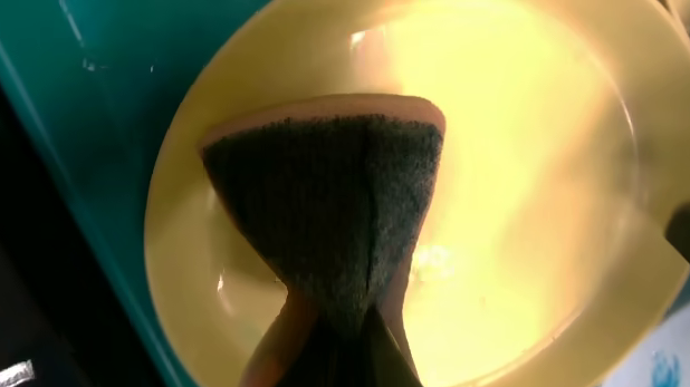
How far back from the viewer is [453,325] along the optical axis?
0.152 meters

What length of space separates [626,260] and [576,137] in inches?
2.42

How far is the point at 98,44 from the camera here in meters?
0.098

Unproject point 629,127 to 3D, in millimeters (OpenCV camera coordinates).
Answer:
(102, -24, 128)

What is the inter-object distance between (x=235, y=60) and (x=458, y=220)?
0.305 feet

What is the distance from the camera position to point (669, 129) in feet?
0.418

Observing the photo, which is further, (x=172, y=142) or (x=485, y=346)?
(x=485, y=346)

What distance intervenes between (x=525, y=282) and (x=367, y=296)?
9.6 cm

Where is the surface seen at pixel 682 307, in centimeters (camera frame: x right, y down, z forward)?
(15.3, 5.2, 16.0)

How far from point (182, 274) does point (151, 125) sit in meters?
0.050

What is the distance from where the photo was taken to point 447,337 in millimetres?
154

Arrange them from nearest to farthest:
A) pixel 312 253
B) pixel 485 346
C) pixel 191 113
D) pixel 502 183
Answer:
pixel 312 253 < pixel 191 113 < pixel 502 183 < pixel 485 346

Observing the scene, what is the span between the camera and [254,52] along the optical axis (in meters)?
0.104

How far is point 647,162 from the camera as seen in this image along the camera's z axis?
0.133 meters

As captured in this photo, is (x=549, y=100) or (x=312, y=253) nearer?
(x=312, y=253)

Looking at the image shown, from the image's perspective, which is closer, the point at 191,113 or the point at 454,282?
the point at 191,113

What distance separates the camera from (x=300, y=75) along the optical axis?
0.107 m

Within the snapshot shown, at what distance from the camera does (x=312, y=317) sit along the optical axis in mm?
84

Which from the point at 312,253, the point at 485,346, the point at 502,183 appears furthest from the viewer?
the point at 485,346

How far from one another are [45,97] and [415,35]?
0.344 feet

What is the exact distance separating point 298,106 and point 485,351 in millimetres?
133

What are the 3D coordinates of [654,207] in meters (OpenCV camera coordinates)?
(0.121, 0.006, 0.138)

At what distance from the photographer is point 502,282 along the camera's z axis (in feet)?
0.485
